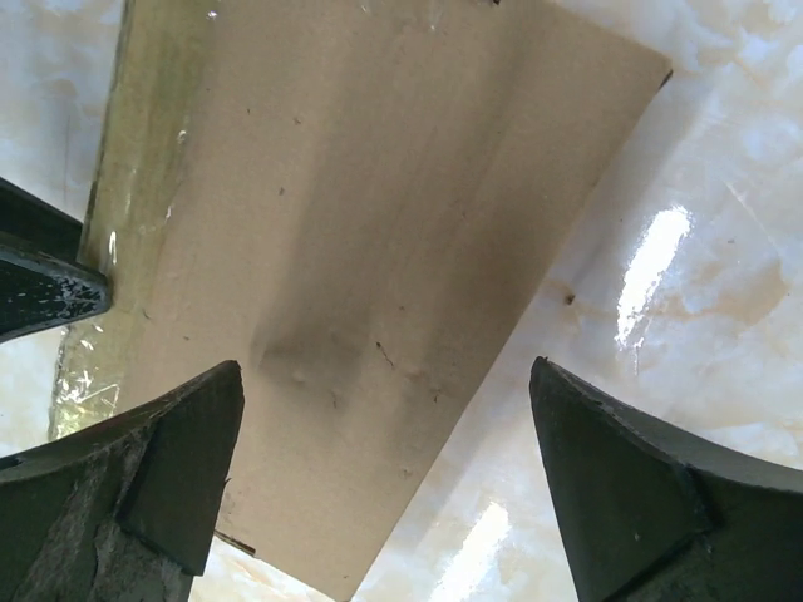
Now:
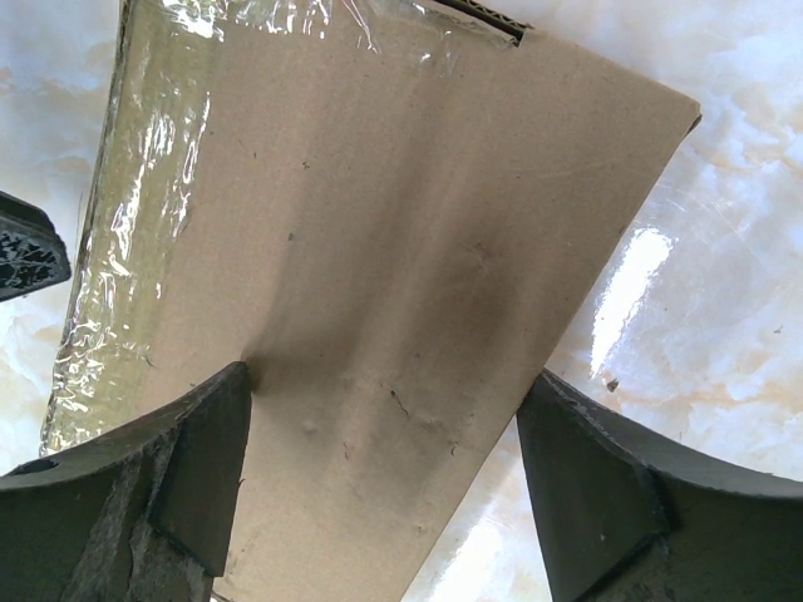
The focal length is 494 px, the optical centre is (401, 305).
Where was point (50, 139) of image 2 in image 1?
[38, 62]
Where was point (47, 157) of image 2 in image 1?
[35, 80]
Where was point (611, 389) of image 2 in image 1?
[570, 303]
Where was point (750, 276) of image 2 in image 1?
[704, 185]
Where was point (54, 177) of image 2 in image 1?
[43, 100]
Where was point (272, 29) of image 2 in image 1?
out of view
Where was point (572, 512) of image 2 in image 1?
on the gripper
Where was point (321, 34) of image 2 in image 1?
out of view
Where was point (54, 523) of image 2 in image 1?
on the gripper
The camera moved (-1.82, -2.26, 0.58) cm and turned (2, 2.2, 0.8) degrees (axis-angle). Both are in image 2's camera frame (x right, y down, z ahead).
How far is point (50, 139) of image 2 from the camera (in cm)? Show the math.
In image 1: (38, 62)
Lens distortion: small
Without the rotation = (38, 62) rotated by (-2, -2.2, -0.8) degrees = (11, 82)
Disparity in y = 82 - 139 = -57 px
Pixels from centre = 82 - 305 = -223 px
Depth = (focal length × move down - pixels from centre × move ahead) / disparity = (494 × (-2.26) - (-223) × 0.58) / (-57) = (-1116.44 - (-129.34)) / (-57) = -987.1 / (-57) = 17.3 cm
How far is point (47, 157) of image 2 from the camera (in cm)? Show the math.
In image 1: (35, 80)
Lens distortion: small
Without the rotation = (35, 80) rotated by (-2, -2.2, -0.8) degrees = (8, 99)
Disparity in y = 99 - 157 = -58 px
Pixels from centre = 99 - 305 = -206 px
Depth = (focal length × move down - pixels from centre × move ahead) / disparity = (494 × (-2.26) - (-206) × 0.58) / (-58) = (-1116.44 - (-119.48)) / (-58) = -996.96 / (-58) = 17.2 cm
